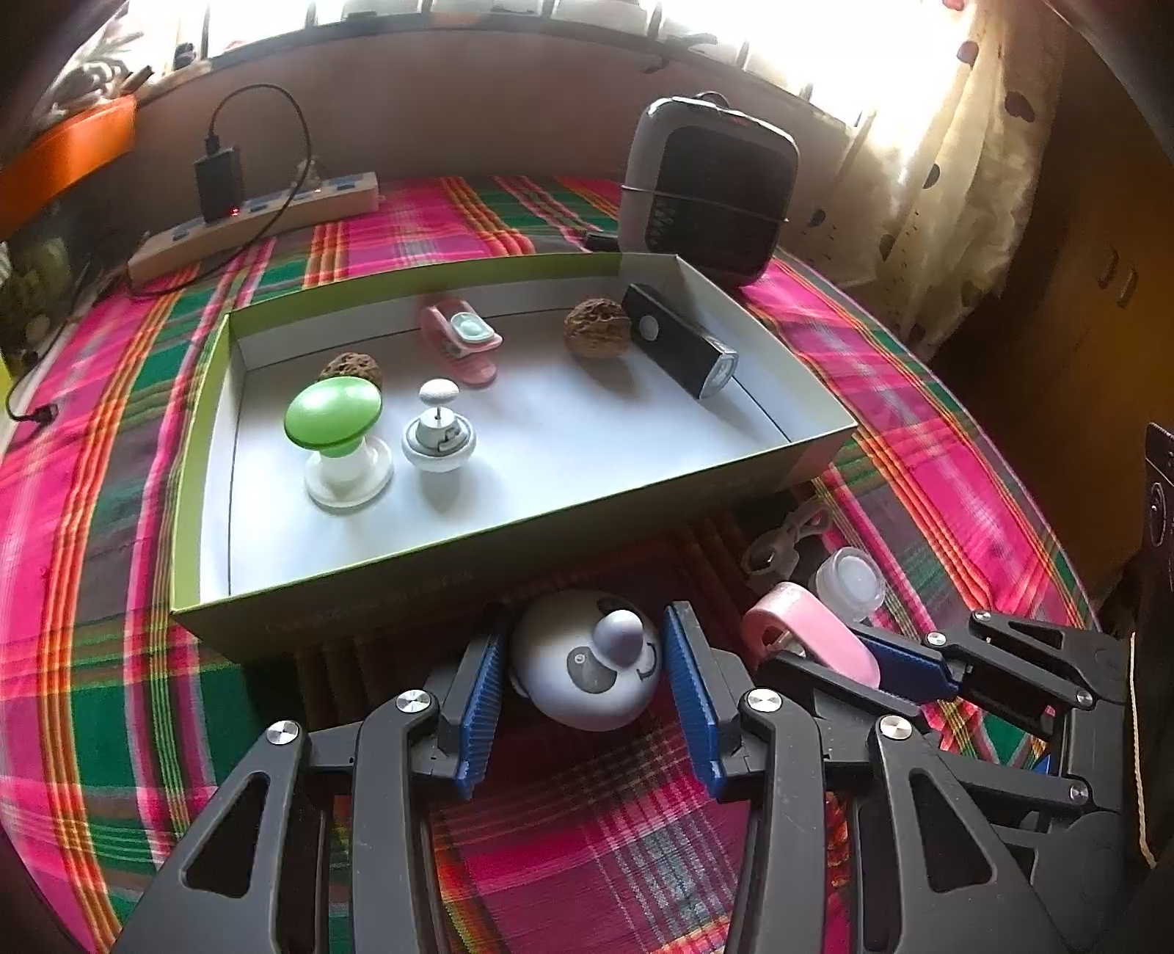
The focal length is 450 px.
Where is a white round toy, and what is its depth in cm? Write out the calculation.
Position in the image: (585, 654)
Edges: (514, 632), (656, 684)
Size in the image = sqrt((656 - 514)**2 + (684 - 632)**2) = 151 px
Real size ~ 3.8 cm
Depth = focal length * real size / size in the image = 450 * 3.8 / 151 = 11.3 cm
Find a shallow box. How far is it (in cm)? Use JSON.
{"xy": [593, 455], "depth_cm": 17.2}
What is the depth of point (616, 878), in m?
0.088
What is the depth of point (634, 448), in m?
0.178
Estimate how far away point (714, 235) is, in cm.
25.9
